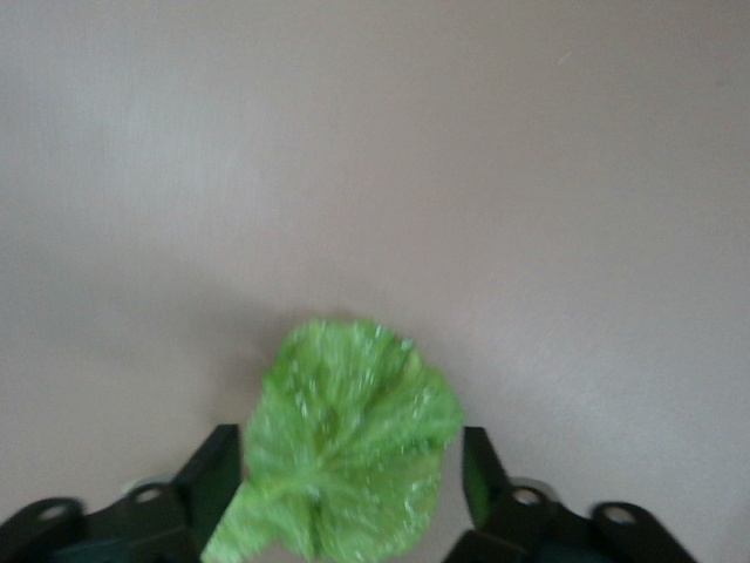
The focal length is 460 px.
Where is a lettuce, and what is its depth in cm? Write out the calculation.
Location: (355, 421)
Edge pixels: (247, 428), (436, 493)
Apparent size = sqrt((436 - 247)**2 + (493 - 428)**2) = 200 px
Actual size ~ 10.5 cm
Depth = focal length * actual size / apparent size = 460 * 10.5 / 200 = 24.1 cm
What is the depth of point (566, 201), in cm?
26.2
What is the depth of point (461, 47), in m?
0.245
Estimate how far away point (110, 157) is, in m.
0.216
